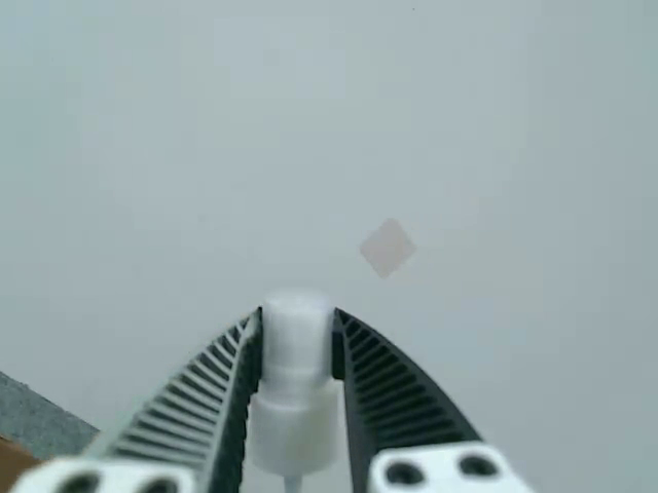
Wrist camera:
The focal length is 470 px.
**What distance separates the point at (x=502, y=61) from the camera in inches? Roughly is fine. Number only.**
17

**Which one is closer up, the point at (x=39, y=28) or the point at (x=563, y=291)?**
point at (x=39, y=28)

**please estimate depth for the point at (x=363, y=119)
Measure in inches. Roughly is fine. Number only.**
17

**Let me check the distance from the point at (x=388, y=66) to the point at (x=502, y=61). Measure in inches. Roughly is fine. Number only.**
4

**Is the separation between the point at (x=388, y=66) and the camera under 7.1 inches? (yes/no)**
No

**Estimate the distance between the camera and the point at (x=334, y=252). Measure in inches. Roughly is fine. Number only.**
18

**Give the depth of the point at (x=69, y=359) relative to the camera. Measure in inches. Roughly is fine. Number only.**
16

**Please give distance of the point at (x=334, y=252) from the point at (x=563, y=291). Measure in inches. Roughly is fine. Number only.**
10

